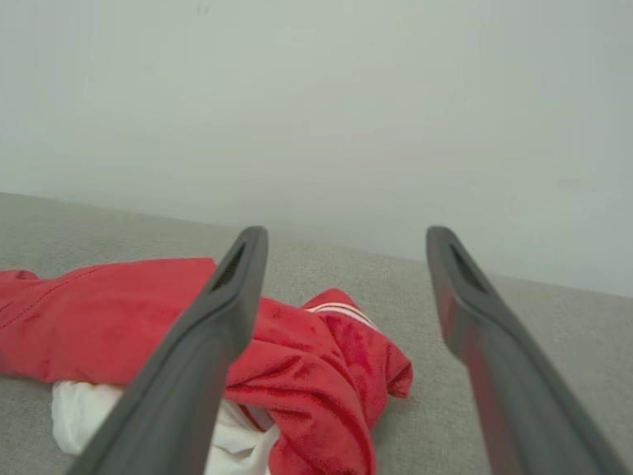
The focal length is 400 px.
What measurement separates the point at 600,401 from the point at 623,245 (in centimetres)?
36.9

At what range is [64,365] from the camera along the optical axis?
0.243m

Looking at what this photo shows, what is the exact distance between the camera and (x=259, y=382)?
0.196m

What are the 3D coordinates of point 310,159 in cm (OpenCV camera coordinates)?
(-0.9, -12.0, 60.4)

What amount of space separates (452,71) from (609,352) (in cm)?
37.1

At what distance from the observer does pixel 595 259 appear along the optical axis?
54.8cm

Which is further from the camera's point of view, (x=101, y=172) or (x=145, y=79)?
(x=101, y=172)

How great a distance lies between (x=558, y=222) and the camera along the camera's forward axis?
541 mm

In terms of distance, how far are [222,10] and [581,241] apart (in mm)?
610

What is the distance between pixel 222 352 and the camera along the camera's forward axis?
0.265 feet

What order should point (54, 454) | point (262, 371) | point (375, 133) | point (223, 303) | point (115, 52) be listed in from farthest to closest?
point (115, 52)
point (375, 133)
point (54, 454)
point (262, 371)
point (223, 303)

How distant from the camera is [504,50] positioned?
18.67 inches

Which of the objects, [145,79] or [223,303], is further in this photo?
[145,79]

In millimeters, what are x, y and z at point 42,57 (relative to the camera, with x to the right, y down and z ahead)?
(-464, -304, 669)

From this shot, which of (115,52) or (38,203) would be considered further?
(115,52)

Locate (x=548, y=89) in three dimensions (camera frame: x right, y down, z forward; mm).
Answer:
(297, -190, 479)

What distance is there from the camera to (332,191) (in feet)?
2.020

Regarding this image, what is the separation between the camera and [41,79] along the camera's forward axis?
0.689 m

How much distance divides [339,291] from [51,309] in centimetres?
19.5

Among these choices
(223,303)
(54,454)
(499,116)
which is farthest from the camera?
(499,116)

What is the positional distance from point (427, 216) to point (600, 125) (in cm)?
25.4

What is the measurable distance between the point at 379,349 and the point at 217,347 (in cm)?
16.8

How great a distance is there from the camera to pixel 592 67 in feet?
1.493
